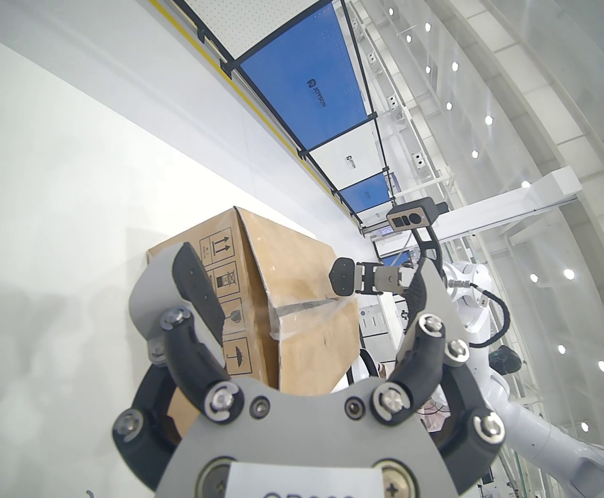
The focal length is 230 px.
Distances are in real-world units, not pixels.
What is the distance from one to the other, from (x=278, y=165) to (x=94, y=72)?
1698 mm

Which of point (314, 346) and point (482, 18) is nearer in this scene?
point (314, 346)

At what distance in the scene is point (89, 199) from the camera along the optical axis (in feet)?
0.844

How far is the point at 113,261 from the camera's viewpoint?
26.2 centimetres

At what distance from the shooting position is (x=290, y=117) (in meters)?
2.658

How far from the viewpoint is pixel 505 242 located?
529.5 cm

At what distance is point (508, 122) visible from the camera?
403.8cm

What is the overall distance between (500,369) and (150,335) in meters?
2.280

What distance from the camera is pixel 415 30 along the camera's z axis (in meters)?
4.802

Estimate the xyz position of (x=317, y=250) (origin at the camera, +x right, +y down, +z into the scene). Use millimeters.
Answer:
(18, 2, 419)

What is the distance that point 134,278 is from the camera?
0.279 m

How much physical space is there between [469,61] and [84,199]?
6539mm

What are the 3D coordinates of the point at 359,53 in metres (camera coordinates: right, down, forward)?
(0.493, -1.888, 2.072)

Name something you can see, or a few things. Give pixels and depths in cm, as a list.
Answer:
- box [302,263]: 32.9 cm

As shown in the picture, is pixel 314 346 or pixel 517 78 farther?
pixel 517 78

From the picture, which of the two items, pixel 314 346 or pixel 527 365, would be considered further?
pixel 527 365

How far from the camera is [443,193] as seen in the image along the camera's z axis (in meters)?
5.831

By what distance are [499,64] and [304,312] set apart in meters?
5.899
